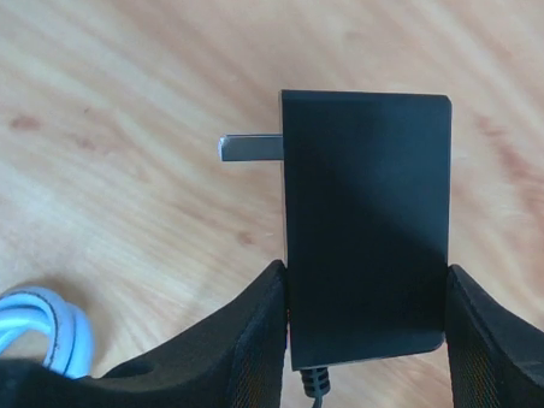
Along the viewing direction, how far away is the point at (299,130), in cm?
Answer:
12.7 cm.
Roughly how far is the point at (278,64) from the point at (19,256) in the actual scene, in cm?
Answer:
13.2 cm.
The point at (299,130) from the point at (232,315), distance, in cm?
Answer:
4.7 cm.
